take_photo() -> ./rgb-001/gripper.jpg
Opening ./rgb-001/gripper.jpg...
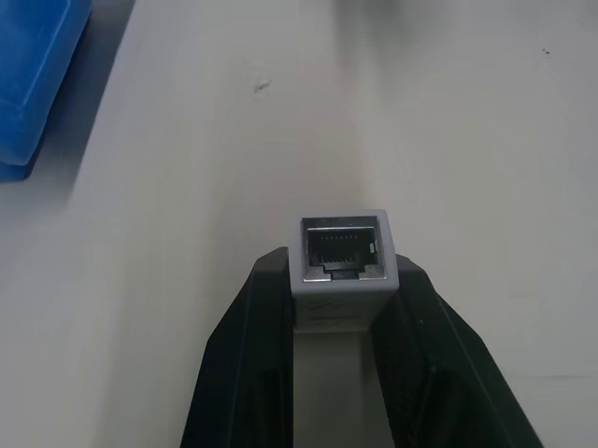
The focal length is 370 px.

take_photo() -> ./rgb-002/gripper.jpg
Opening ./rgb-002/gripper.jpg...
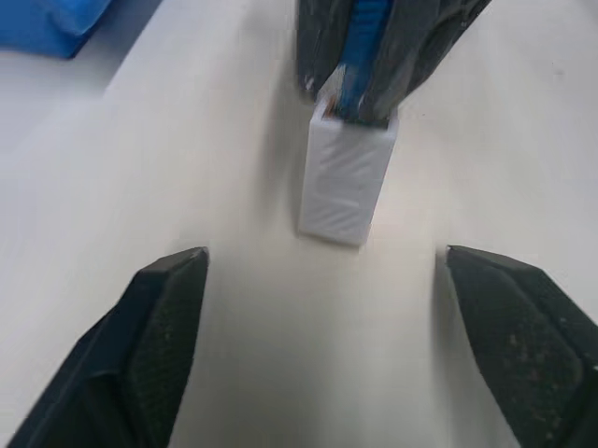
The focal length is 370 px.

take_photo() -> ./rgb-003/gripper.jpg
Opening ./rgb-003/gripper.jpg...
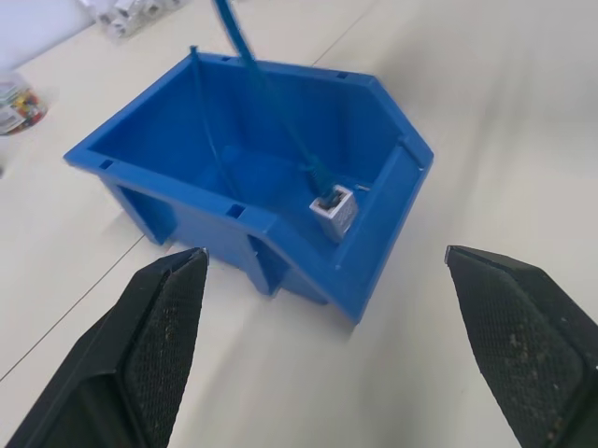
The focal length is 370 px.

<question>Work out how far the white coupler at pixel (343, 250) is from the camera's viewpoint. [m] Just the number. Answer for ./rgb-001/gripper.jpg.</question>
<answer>0.076</answer>
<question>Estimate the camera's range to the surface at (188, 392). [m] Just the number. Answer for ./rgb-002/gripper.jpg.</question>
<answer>0.091</answer>
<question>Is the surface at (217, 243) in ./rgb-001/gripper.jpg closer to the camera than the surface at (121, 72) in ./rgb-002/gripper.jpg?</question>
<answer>Yep.</answer>
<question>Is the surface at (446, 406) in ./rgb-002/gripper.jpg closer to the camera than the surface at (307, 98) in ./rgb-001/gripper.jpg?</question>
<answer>Yep.</answer>
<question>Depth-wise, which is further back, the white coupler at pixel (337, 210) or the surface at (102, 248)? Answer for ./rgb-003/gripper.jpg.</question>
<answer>surface at (102, 248)</answer>
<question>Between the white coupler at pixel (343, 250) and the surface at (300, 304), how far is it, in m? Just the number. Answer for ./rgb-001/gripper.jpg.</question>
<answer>0.014</answer>
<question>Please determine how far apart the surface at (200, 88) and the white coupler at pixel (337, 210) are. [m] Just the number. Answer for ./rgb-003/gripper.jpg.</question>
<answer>0.147</answer>
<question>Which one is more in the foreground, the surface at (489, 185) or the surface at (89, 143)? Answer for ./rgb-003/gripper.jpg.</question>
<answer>surface at (89, 143)</answer>
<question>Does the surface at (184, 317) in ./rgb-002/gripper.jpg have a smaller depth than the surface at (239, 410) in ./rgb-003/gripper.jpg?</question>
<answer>Yep.</answer>
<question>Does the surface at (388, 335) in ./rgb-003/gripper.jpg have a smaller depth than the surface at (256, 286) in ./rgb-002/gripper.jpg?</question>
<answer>Nope.</answer>
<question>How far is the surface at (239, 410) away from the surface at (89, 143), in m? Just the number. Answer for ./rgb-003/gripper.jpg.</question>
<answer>0.177</answer>
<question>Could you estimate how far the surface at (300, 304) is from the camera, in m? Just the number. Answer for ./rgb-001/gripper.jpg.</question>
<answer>0.077</answer>
